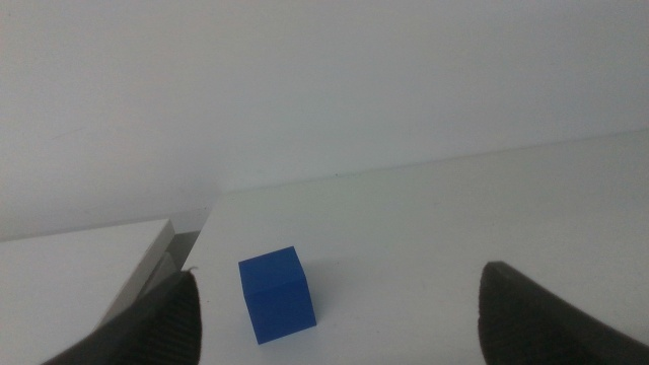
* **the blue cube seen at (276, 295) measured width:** 48 mm
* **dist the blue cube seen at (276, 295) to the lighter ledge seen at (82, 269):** 307 mm
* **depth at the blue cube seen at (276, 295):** 359 mm
